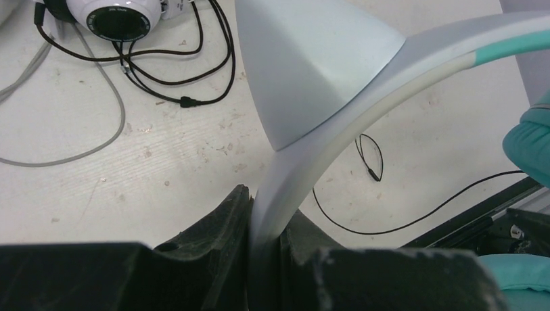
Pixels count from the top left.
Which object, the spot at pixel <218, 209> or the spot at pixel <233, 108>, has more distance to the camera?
Probably the spot at pixel <233, 108>.
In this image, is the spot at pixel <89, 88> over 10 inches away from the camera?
yes
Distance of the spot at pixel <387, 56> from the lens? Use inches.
It's 3.0 inches away.
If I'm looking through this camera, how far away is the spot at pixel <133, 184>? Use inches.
It's roughly 15.1 inches from the lens.
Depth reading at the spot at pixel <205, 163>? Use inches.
Close to 16.3 inches.
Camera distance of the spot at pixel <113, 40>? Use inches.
About 14.2 inches.
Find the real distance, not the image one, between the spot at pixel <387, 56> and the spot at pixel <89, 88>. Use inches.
roughly 16.0 inches
